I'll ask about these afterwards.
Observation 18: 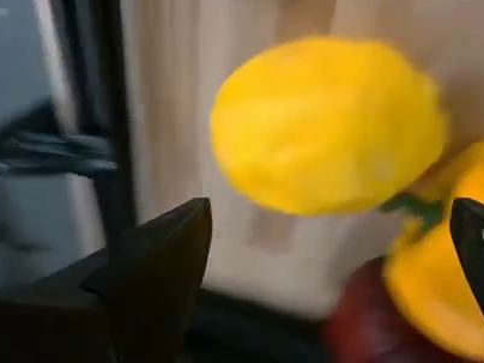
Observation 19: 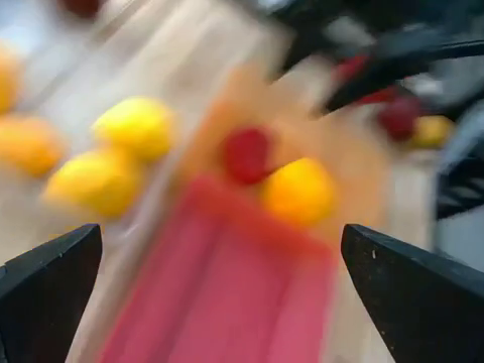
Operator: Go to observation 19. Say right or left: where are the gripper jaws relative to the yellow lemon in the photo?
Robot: right
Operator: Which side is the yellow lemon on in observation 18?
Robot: right
